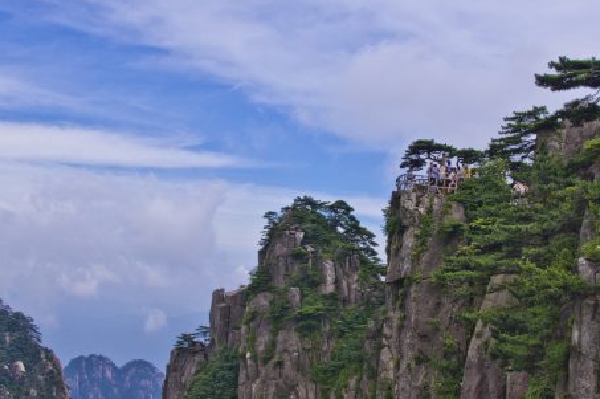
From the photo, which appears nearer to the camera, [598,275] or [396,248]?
[598,275]

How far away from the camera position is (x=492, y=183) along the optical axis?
154 feet

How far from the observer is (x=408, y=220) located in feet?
165

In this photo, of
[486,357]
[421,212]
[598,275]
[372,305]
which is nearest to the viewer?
[598,275]

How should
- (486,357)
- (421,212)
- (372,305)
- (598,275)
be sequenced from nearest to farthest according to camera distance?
1. (598,275)
2. (486,357)
3. (421,212)
4. (372,305)

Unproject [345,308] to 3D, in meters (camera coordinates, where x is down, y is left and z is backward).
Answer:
(7.78, -3.23, -67.37)

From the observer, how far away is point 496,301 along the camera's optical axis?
4001cm

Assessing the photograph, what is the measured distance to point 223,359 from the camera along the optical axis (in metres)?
72.4

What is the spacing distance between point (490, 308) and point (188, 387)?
140 ft

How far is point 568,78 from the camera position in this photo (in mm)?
42358

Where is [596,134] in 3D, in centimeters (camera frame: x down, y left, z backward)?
(-255, -1169, -3725)

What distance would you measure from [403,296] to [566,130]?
14041mm

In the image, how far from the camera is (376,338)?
5465cm

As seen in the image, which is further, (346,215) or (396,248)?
(346,215)

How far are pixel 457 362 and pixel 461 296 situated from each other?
308 centimetres

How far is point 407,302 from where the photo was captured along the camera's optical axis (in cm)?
4879

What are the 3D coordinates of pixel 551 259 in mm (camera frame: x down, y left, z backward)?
(2259, -9526, -35704)

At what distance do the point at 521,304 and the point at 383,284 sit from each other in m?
30.5

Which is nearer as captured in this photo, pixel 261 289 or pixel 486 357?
pixel 486 357

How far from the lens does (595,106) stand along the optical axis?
140ft

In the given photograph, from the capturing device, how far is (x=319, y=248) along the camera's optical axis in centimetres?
7085

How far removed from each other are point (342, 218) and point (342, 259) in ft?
15.1

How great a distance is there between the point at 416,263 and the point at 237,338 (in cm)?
2741
